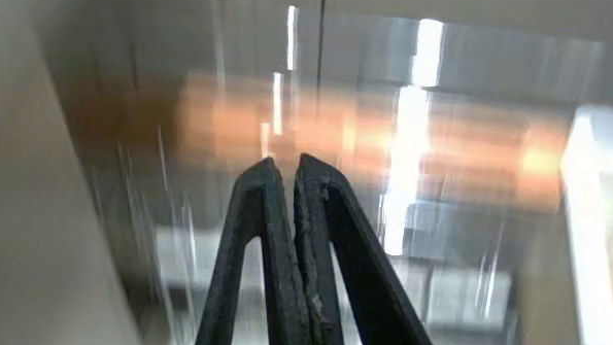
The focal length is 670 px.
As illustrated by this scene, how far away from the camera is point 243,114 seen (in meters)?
0.509

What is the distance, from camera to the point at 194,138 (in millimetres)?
502

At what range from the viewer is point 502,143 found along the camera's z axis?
49.5 centimetres

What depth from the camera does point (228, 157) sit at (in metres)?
0.509

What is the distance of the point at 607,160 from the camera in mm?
496

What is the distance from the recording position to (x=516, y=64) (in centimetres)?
68.1

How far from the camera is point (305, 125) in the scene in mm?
502

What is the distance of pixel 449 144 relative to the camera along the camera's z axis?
495mm
